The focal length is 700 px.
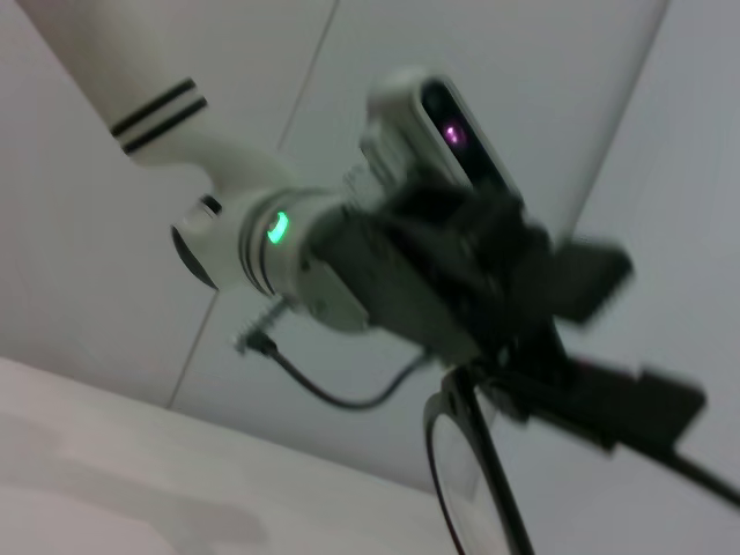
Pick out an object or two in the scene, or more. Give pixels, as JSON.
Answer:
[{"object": "lens", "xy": [463, 480]}]

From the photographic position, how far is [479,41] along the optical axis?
819mm

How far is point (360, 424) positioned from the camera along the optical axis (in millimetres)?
851

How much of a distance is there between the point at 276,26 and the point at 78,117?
0.22 m

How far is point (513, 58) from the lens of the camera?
2.745 ft

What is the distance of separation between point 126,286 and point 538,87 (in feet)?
1.74

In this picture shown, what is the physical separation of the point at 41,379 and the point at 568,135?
66.2 cm

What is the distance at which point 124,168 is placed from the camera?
719 mm

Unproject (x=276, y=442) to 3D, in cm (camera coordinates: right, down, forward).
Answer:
(-11.9, 19.2, 82.4)

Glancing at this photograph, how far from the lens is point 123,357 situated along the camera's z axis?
2.461 feet

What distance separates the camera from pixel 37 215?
70.3 centimetres

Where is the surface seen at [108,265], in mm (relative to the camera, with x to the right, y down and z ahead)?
(-280, -14, 731)

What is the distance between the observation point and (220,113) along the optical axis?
73.6 centimetres

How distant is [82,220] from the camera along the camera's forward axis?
716mm

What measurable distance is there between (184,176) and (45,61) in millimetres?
165
